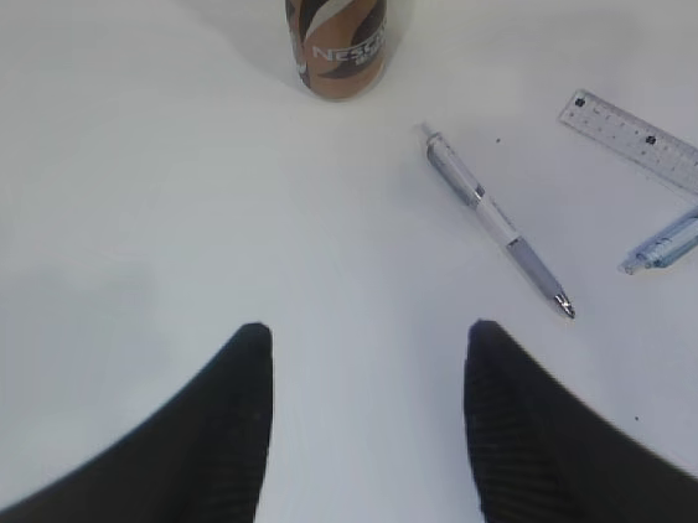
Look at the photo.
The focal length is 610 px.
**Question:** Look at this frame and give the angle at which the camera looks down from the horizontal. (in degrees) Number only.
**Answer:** 78

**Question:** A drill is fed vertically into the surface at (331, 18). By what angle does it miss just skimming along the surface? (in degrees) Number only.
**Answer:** 11

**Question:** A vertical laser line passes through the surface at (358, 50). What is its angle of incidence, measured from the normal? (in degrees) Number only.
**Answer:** 87

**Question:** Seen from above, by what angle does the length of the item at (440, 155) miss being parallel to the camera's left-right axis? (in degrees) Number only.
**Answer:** 55

